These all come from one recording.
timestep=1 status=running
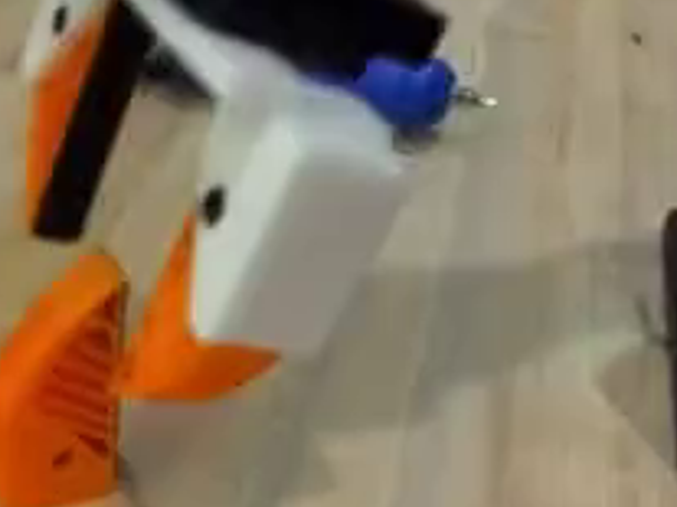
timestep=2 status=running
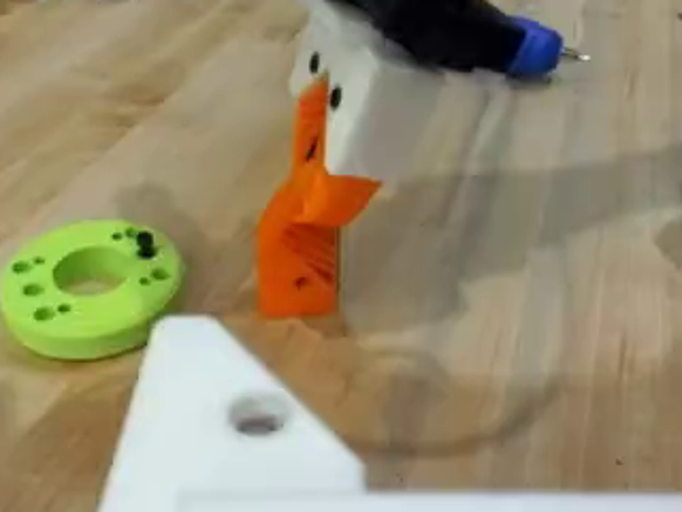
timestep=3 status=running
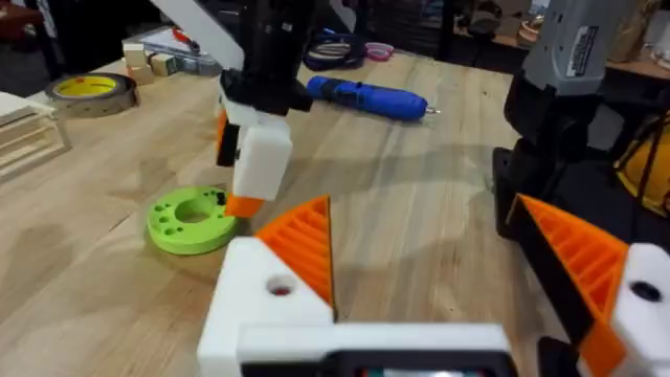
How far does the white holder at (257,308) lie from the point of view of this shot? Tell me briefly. Depth: 123 mm.
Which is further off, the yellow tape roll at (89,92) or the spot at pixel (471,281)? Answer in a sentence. I think the yellow tape roll at (89,92).
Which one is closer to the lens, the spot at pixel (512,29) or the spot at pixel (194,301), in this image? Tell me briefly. Should be the spot at pixel (194,301).
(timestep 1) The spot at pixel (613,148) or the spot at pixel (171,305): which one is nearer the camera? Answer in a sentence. The spot at pixel (171,305) is the nearer one.
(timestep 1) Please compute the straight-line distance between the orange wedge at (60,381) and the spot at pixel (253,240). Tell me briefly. Roughly 115 mm in a straight line.
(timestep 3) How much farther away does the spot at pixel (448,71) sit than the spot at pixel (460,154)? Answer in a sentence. Depth difference is 284 mm.
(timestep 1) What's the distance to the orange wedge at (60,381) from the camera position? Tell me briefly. Around 349 mm.
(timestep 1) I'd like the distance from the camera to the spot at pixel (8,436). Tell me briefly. Roughly 352 mm.
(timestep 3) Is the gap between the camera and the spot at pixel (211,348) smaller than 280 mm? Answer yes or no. yes
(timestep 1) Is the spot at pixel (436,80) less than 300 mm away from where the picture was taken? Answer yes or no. no
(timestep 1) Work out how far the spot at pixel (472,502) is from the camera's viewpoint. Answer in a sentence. Its depth is about 417 mm.
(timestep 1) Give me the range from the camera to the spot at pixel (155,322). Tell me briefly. 299 mm, roughly.
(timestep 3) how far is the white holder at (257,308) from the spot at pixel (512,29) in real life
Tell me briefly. Roughly 1899 mm.
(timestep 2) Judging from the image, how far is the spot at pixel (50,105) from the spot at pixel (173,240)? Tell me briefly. About 182 mm.
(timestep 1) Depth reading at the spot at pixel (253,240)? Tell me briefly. 263 mm from the camera.
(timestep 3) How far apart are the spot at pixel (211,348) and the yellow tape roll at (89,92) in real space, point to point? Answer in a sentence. They're about 607 mm apart.
